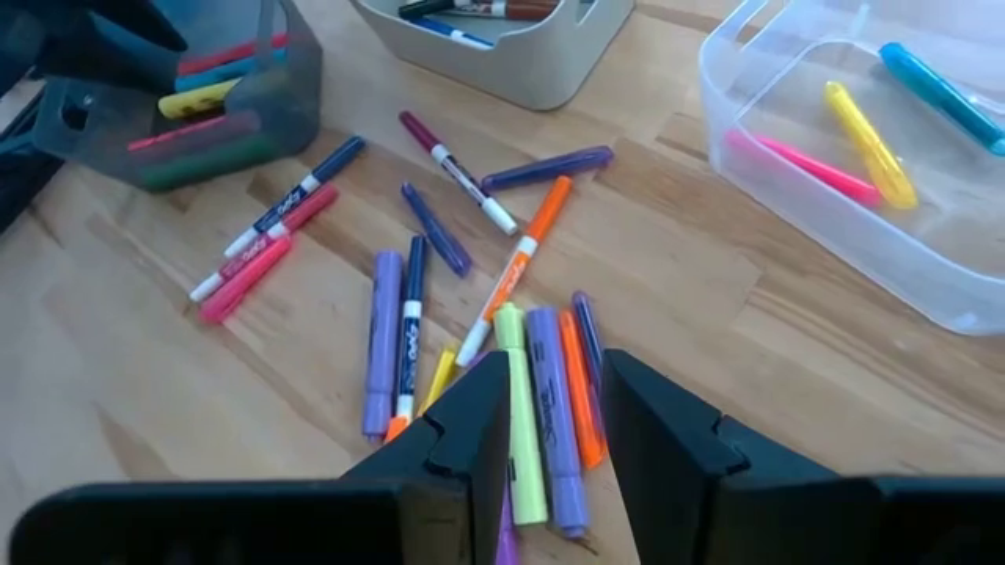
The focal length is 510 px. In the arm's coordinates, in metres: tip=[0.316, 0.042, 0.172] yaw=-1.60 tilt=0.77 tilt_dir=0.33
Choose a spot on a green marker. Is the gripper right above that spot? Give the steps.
Green marker: pixel (525, 452)
Spot straight below the gripper: (641, 429)
Error right in the picture ≈ -0.059 m
Error up in the picture ≈ -0.012 m
Picture right, in the arm's axes = (cos(yaw), sin(yaw)) = (cos(-1.60), sin(-1.60)) = (-0.029, -1.000)
Picture up, in the arm's axes = (-sin(yaw), cos(yaw)) = (1.000, -0.029)
Move = error right · picture right + error up · picture up = -0.059 · (-0.029, -1.000) + (-0.012) · (1.000, -0.029) = (-0.010, 0.059) m
Goal = tip + move = (0.316, 0.042) + (-0.010, 0.059) = (0.306, 0.101) m
Length of the move = √((-0.010)² + 0.059²) = 0.060 m
Lined up (within 0.02 m)? 0.060 ≥ 0.02, so no
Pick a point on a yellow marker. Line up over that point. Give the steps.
Yellow marker: pixel (891, 181)
Spot straight below the gripper: (641, 429)
Error right in the picture ≈ 0.142 m
Error up in the picture ≈ 0.126 m
Picture right, in the arm's axes = (cos(yaw), sin(yaw)) = (cos(-1.60), sin(-1.60)) = (-0.029, -1.000)
Picture up, in the arm's axes = (-sin(yaw), cos(yaw)) = (1.000, -0.029)
Move = error right · picture right + error up · picture up = 0.142 · (-0.029, -1.000) + 0.126 · (1.000, -0.029) = (0.122, -0.146) m
Goal = tip + move = (0.316, 0.042) + (0.122, -0.146) = (0.438, -0.104) m
Length of the move = √(0.122² + (-0.146)²) = 0.190 m
Already lined up (within 0.02 m)? 0.190 ≥ 0.02, so no
